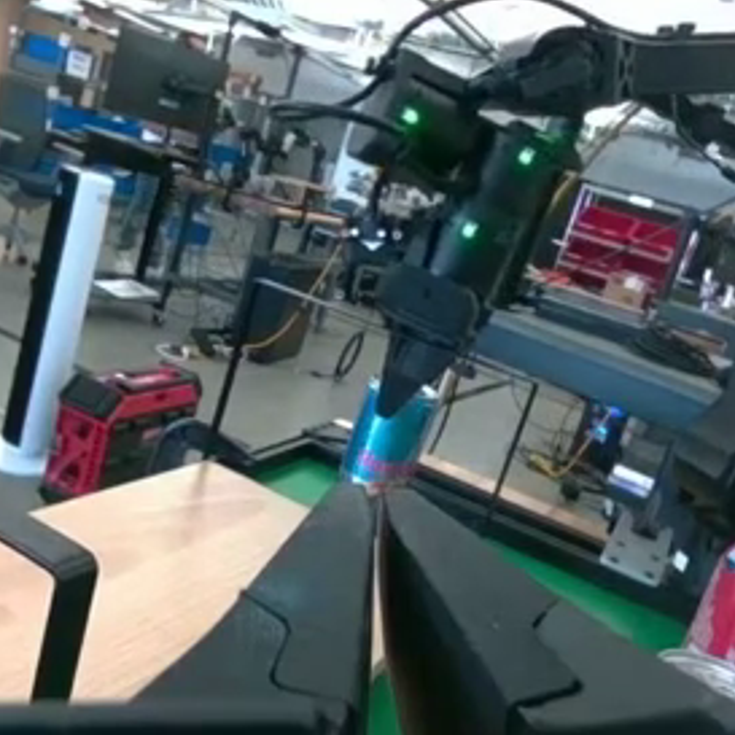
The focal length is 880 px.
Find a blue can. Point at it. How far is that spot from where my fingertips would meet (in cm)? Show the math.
Where the fingertips would meet: at (376, 523), depth: about 11.0 cm
Blue can: at (386, 442), depth: about 60.8 cm
Ahead = object depth - fingertip depth = 60.8 - 11.0 = 49.8 cm
Right of the fingertips: about 5.3 cm
Down from the fingertips: about 3.1 cm
Total distance = sqrt(ahead^2 + right^2 + down^2) = sqrt(49.8^2 + 5.3^2 + 3.1^2) = 50.2 cm
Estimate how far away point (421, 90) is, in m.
0.55
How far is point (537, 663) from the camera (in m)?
0.06
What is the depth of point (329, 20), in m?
4.74
